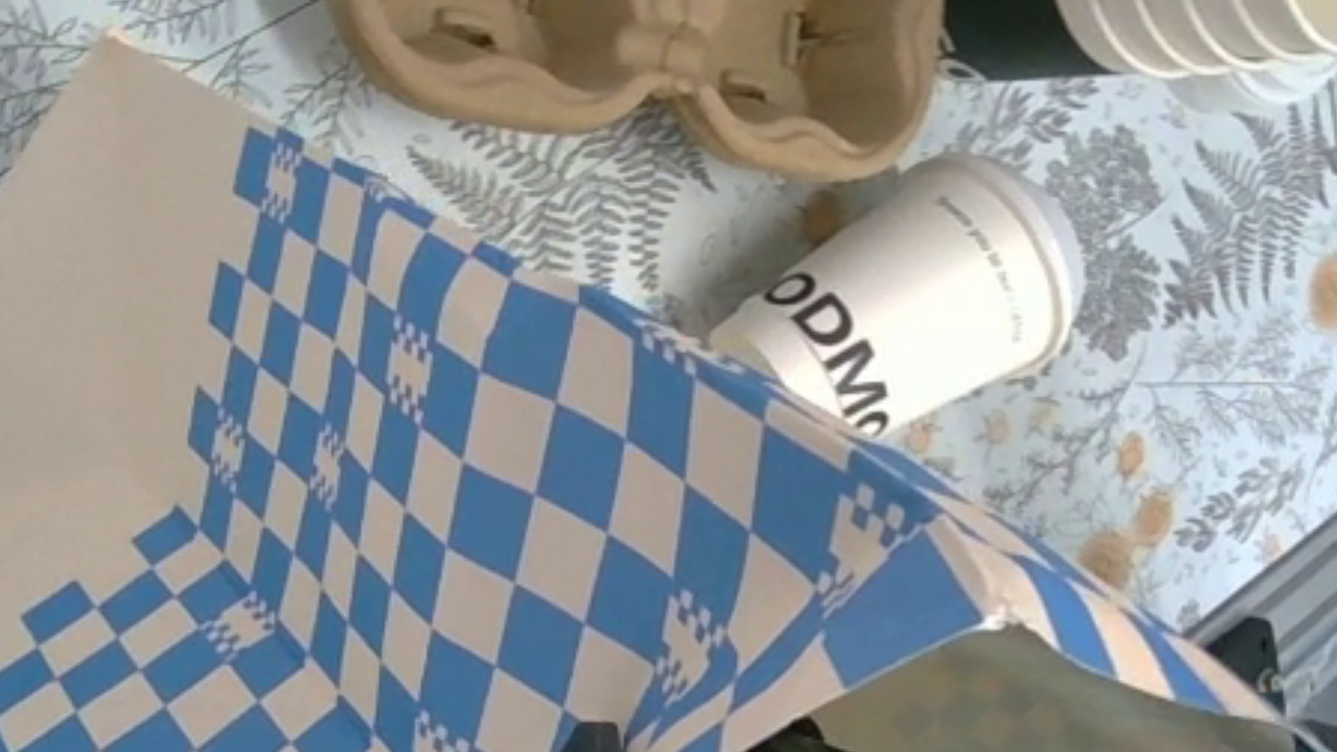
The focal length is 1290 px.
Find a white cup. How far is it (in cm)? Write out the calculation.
Location: (926, 302)
Edges: (845, 227), (975, 387)
Apparent size = sqrt((975 - 845)**2 + (387 - 227)**2) = 206 px
Actual size ~ 7.4 cm
Distance = focal length * actual size / apparent size = 1290 * 7.4 / 206 = 46.3 cm
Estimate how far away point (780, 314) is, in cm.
44.5
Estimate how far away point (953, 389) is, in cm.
46.8
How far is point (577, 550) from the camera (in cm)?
17.1
